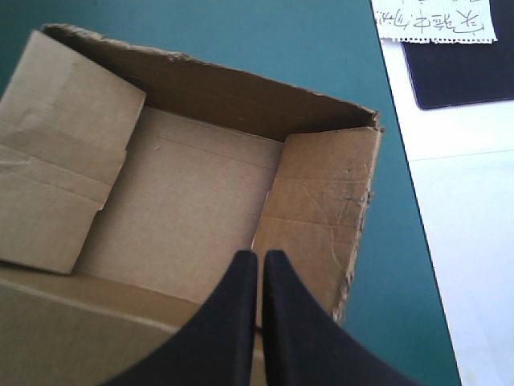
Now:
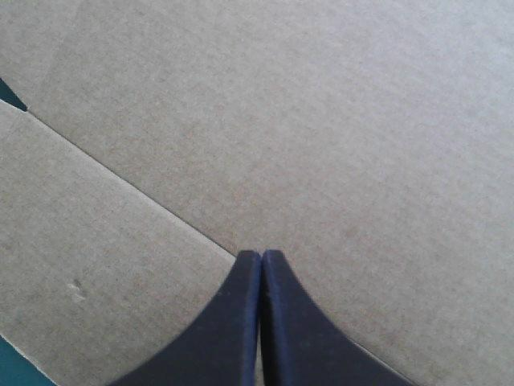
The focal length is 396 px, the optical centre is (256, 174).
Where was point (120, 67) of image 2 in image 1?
out of view
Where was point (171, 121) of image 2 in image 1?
out of view
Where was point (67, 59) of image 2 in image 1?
out of view
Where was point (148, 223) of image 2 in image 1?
out of view
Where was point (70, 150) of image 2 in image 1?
out of view
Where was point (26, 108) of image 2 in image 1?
out of view
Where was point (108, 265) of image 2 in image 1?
out of view
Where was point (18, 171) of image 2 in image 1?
out of view
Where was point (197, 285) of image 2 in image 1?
out of view
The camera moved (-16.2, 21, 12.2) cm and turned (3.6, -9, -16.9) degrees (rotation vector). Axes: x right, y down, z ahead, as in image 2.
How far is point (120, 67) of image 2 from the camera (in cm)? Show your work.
Same point in image 1: out of view, so can't triangulate
Depth by eye: about 21.5 cm
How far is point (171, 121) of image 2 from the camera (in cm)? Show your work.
Same point in image 1: out of view, so can't triangulate
Depth by eye: about 20.7 cm
